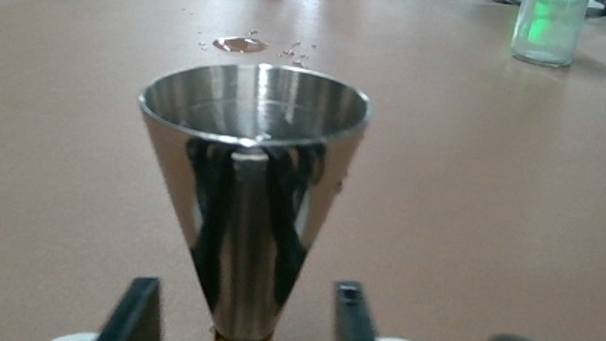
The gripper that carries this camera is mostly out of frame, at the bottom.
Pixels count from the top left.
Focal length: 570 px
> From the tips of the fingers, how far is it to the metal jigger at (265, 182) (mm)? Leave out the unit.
68
